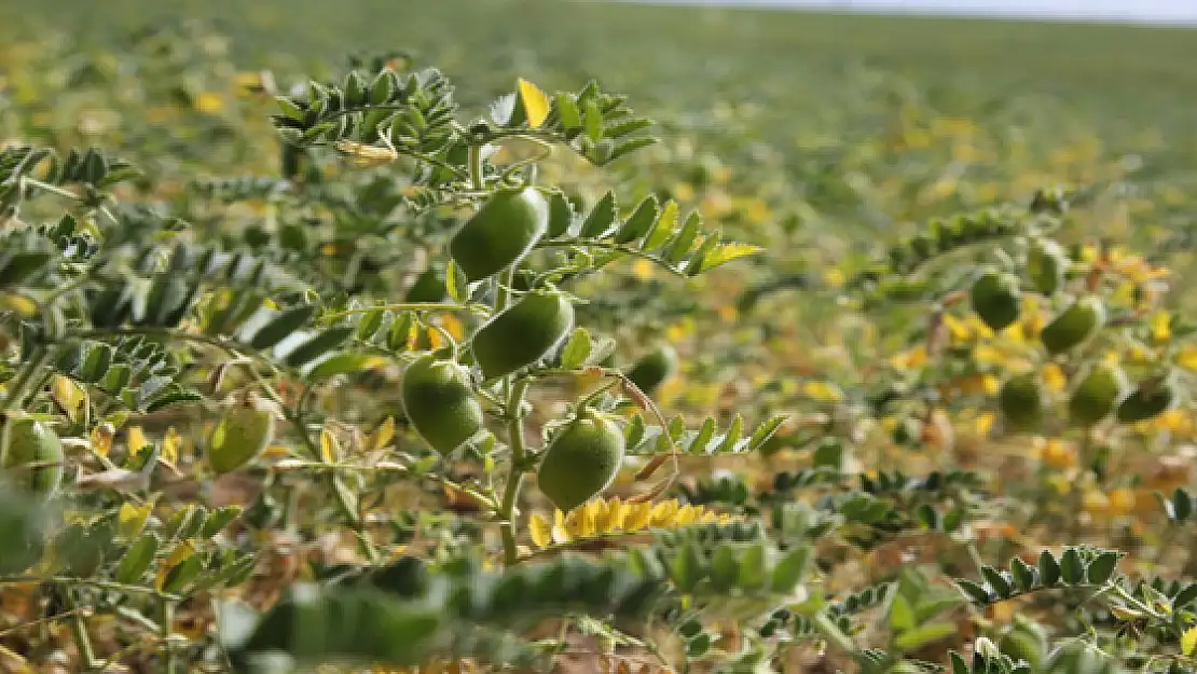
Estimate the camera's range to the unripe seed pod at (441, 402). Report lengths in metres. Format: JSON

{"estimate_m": 0.403}

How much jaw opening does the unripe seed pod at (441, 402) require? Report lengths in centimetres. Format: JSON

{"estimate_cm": 1.6}

